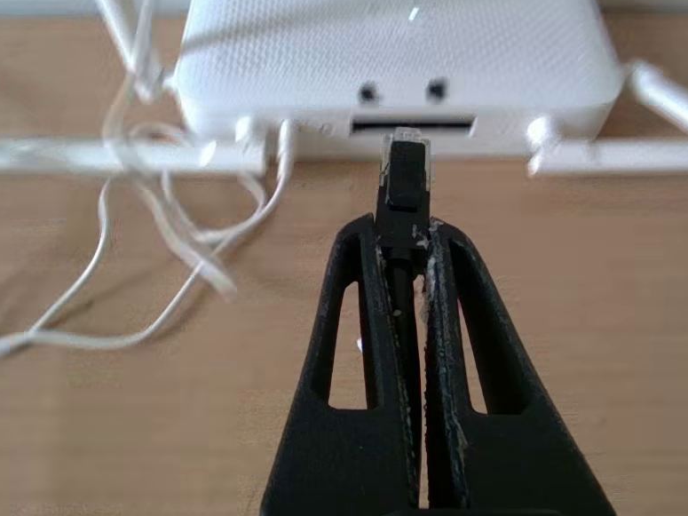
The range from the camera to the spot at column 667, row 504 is 8 inches.
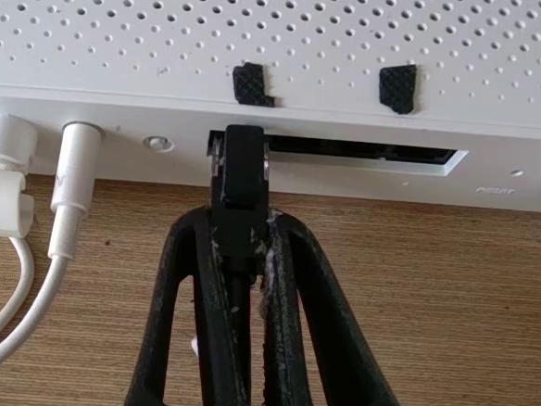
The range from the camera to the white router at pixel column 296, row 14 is 5 inches.
